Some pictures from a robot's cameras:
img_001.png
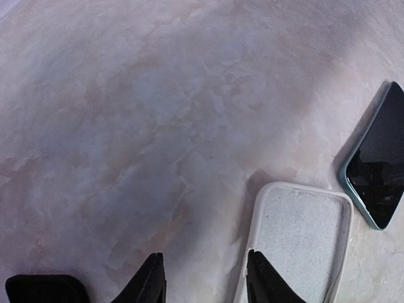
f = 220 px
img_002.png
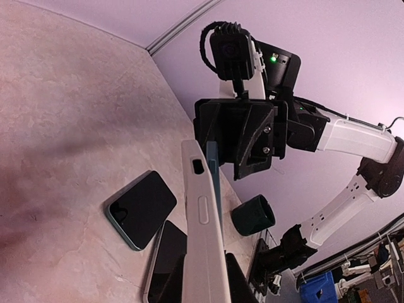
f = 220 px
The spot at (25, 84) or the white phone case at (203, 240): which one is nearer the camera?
the white phone case at (203, 240)
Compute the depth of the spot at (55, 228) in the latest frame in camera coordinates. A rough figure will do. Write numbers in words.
eighteen centimetres
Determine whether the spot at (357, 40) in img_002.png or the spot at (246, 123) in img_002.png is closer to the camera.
the spot at (246, 123) in img_002.png
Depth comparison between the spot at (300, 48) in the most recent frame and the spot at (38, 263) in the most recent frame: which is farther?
the spot at (300, 48) in the most recent frame
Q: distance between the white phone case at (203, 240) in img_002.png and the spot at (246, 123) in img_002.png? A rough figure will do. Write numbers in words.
fourteen centimetres
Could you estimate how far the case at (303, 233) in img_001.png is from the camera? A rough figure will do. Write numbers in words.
fourteen centimetres
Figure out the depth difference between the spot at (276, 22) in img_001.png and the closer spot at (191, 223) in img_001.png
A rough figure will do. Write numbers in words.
four centimetres
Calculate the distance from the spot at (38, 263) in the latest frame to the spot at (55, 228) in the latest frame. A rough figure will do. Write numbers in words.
four centimetres
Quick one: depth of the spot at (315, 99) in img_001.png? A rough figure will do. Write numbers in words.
sixteen centimetres
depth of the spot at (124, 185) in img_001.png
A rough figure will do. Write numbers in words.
fourteen centimetres
